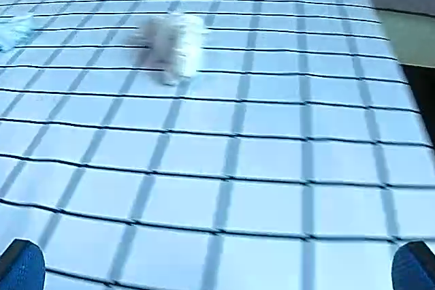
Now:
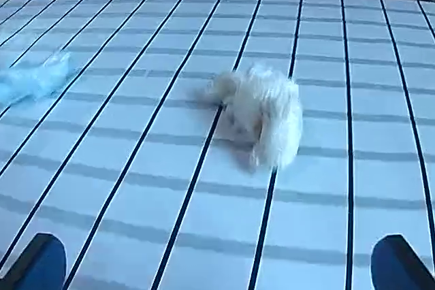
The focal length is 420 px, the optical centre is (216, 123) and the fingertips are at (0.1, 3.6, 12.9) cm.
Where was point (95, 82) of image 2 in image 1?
[51, 39]
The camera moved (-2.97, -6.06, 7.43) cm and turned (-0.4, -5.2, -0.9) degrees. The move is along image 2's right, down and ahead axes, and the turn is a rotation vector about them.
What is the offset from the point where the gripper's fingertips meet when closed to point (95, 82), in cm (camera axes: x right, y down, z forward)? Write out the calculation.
In image 1: (51, 39)
Lens distortion: too large to triangulate
Depth ≈ 34.7 cm
Right of the camera ≈ -10.4 cm
Down from the camera ≈ -3.5 cm
Offset = (right, down, depth) − fingertips = (-10.4, -3.5, 34.7) − (0.1, 3.6, 12.9) = (-10.5, -7.1, 21.8) cm
Is that point where the fingertips would close? no
